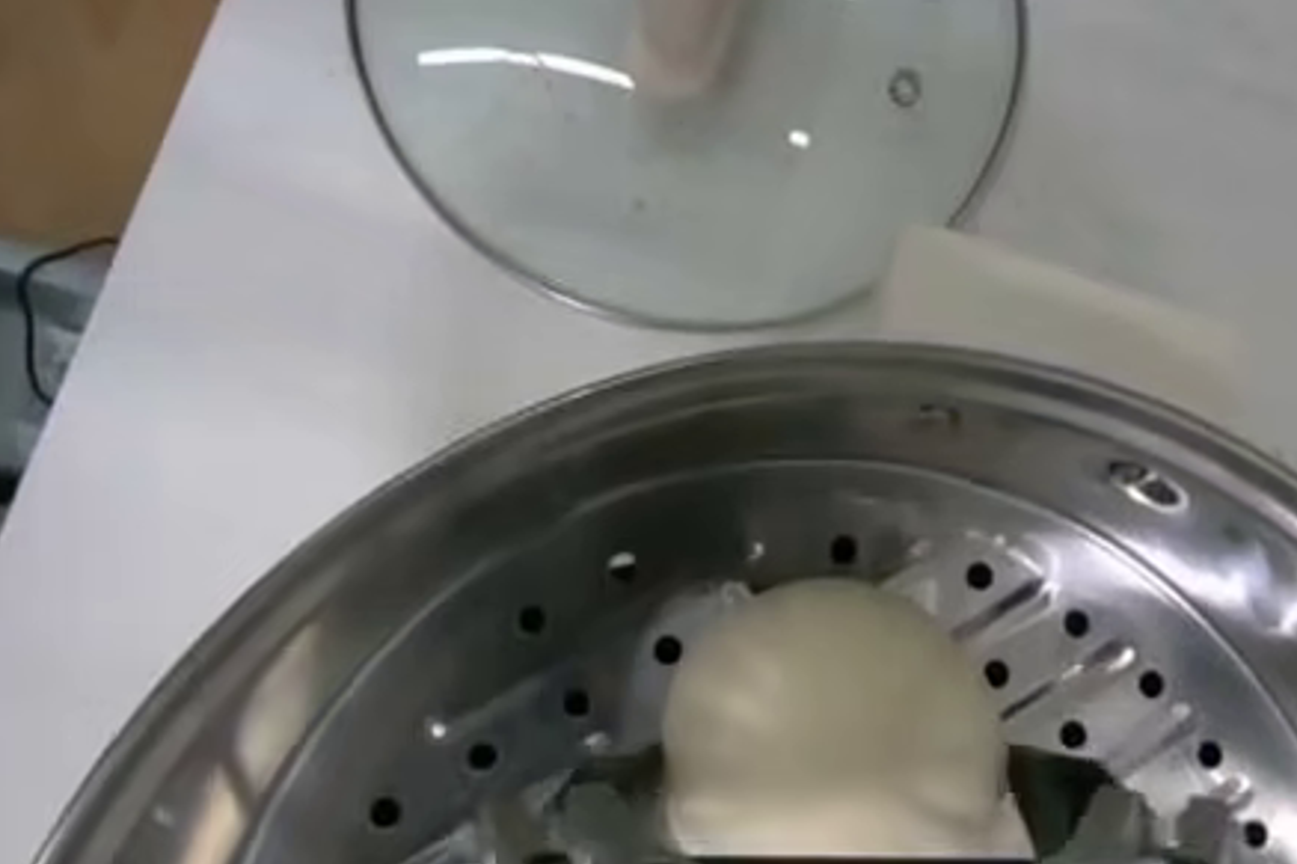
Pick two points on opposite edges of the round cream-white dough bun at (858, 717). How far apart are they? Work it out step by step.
Actual size ≈ 8.1 cm
Opposite edges: (666, 717), (998, 717)
Size in pixels = 998 - 666 = 332 px
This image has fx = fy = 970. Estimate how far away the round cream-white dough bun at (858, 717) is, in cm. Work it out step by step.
Depth = focal length × actual size / size in pixels = 970 × 8.1 / 332 = 23.7 cm
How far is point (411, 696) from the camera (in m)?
0.22
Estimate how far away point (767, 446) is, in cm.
22.8
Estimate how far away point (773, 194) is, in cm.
41.2
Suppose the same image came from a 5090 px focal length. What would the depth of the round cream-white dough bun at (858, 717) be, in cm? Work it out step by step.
Depth = focal length × actual size / size in pixels = 5090 × 8.1 / 332 = 124.2 cm
